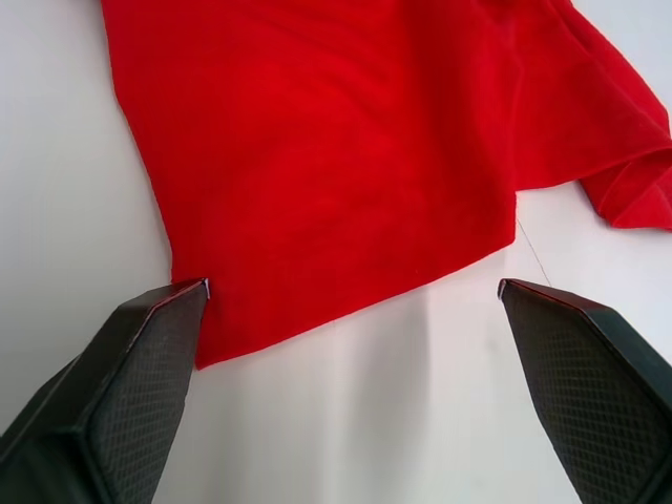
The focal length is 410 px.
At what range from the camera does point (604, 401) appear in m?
0.065

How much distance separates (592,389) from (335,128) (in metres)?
0.101

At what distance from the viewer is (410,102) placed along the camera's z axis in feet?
0.494

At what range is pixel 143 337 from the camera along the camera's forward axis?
6.5 centimetres

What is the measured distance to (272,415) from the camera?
102 millimetres

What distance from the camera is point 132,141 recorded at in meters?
0.114

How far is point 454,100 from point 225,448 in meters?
0.133

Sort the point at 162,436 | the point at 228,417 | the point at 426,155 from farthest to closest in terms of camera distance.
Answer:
the point at 426,155 > the point at 228,417 > the point at 162,436

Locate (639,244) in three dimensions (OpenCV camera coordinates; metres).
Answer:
(0.144, -0.002, 0.192)

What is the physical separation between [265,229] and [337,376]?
44 millimetres

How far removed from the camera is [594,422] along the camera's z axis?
6.8cm

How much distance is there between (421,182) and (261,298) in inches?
2.55

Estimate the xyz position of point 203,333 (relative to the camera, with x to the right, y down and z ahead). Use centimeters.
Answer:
(-3.0, 1.9, 9.3)

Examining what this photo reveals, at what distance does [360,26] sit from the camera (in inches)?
6.06

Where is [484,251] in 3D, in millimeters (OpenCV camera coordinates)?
(46, 1, 126)

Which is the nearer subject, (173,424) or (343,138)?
(173,424)

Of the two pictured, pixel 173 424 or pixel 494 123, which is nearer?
pixel 173 424

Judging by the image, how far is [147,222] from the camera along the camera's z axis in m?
0.108

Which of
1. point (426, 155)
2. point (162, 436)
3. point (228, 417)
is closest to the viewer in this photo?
point (162, 436)

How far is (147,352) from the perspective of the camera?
2.64 inches

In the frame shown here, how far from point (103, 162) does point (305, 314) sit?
0.223 ft

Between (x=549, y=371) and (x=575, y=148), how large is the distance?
4.92 inches
